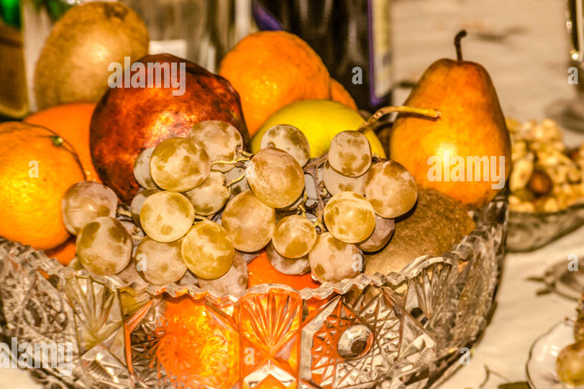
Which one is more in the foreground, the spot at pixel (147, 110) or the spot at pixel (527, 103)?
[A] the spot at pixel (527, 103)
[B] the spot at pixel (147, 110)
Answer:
[B]
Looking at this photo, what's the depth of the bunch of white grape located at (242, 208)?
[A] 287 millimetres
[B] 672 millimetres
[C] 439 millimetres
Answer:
[B]
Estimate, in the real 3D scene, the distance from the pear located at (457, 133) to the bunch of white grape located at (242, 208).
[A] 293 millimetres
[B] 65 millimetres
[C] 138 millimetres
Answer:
[C]
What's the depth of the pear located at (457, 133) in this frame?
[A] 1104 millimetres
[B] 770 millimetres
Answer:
[B]
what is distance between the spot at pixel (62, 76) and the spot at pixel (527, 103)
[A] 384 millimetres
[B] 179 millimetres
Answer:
[A]
